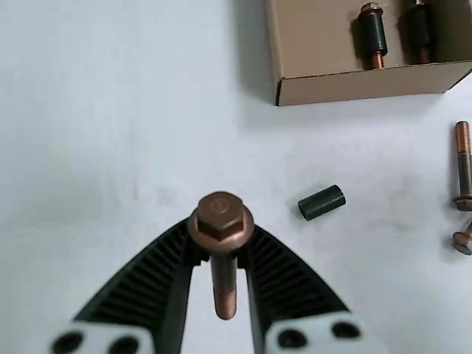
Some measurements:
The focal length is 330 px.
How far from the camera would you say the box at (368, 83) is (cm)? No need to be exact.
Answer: 26 cm
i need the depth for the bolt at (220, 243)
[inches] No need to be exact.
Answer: 4 in
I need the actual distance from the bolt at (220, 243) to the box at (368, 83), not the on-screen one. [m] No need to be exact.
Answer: 0.21 m
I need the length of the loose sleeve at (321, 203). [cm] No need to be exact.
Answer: 4 cm
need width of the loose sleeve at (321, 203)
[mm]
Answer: 17 mm
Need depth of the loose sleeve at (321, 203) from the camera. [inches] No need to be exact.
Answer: 10 in
